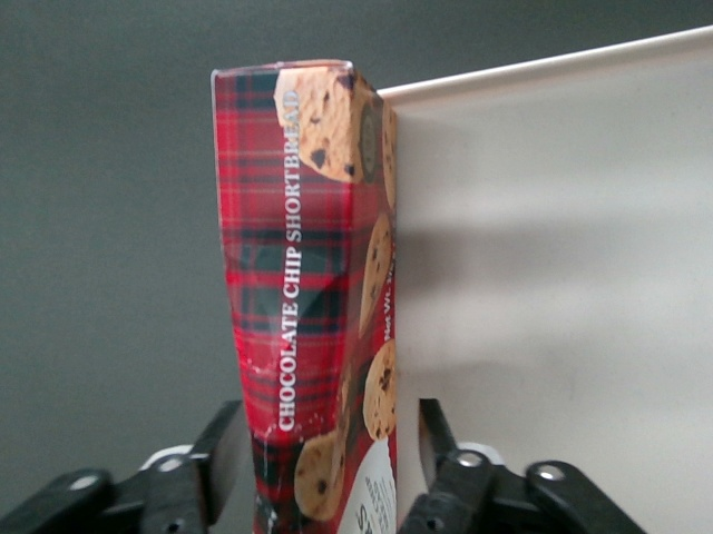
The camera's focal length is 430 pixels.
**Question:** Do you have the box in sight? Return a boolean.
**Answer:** True

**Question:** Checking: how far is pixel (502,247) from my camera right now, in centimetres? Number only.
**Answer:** 15.8

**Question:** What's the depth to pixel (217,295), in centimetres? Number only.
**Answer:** 18.7

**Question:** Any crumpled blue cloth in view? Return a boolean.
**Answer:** False

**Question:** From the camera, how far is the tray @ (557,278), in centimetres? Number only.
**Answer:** 15.6

